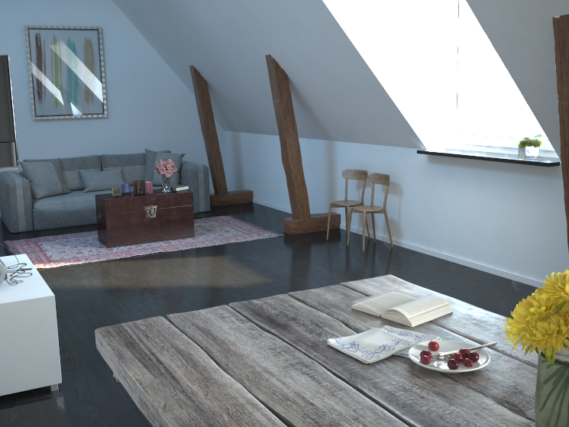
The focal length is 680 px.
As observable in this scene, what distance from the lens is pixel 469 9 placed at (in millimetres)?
9878

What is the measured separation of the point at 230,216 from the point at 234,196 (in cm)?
98

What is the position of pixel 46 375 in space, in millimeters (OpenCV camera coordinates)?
(-1211, 825, 3452)

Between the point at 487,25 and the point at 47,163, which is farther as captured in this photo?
the point at 47,163

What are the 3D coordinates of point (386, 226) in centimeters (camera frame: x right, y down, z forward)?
(100, 13, 671)

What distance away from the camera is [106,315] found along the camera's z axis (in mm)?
4665

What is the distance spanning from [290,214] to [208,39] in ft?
7.58

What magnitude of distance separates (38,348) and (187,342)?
1784mm

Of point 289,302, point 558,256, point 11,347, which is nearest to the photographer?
point 289,302

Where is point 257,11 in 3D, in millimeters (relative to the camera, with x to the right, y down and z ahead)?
(-256, -1874, 6268)

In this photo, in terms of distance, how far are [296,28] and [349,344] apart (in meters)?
4.56

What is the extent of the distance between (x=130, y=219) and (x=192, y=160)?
316 cm

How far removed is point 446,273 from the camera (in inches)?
217

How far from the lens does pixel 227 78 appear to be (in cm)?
818

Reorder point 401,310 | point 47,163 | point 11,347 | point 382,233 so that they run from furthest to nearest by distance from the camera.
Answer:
point 47,163
point 382,233
point 11,347
point 401,310

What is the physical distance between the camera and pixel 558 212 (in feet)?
15.9

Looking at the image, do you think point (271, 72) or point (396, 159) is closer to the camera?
point (396, 159)

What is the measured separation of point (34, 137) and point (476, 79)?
45.8 ft

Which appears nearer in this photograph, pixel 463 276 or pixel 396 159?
pixel 463 276

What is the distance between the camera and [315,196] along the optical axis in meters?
7.87

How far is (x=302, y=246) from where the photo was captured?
21.7ft

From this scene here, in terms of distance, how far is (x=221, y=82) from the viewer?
8439mm

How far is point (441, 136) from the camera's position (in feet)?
20.0
